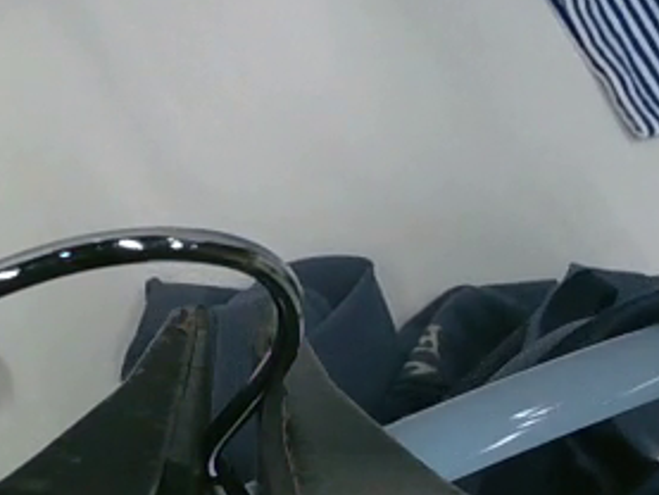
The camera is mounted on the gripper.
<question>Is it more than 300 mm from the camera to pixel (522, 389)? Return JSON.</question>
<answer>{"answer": false}</answer>
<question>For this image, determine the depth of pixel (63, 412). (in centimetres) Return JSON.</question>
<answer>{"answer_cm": 43}</answer>
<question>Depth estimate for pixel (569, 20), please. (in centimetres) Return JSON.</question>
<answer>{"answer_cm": 56}</answer>
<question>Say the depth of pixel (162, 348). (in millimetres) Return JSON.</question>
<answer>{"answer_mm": 121}</answer>
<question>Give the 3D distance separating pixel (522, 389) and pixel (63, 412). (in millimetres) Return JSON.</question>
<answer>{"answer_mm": 331}</answer>
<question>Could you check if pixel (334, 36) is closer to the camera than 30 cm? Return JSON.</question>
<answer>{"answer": false}</answer>
